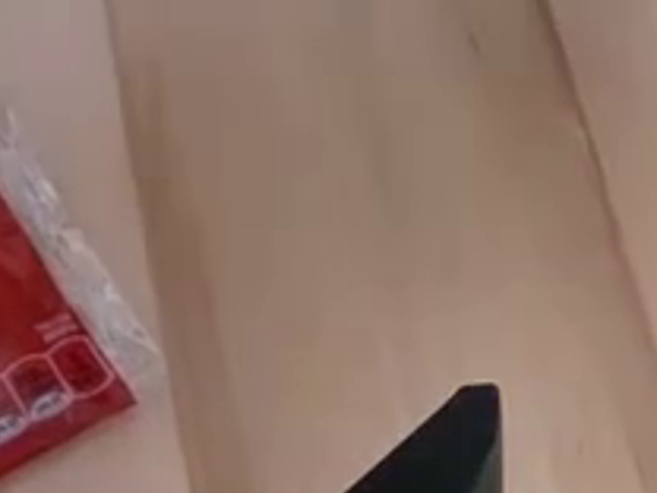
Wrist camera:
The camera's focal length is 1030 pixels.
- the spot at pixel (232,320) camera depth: 26.6 centimetres.
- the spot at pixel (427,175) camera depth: 29.6 centimetres.
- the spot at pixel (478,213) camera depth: 29.5 centimetres.
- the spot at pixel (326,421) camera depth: 26.2 centimetres.
